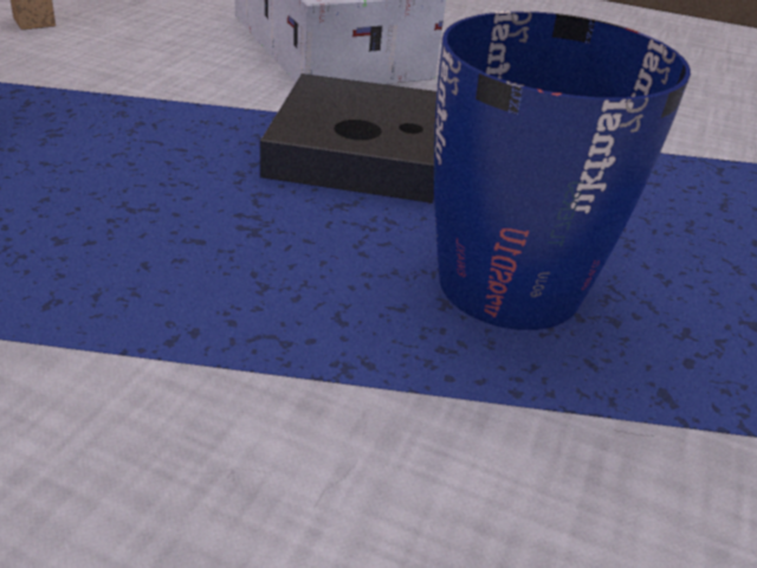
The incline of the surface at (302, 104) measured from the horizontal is 0 deg.
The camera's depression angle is 36 deg.
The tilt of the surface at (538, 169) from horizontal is 86 deg.
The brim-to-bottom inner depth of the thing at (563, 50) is 9.3 centimeters.
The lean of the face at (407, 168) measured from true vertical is 0 deg.
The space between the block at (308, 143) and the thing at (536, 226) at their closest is 3.5 centimeters.
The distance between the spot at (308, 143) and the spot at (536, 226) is 14.3 centimeters.
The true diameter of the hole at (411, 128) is 1.3 centimeters.
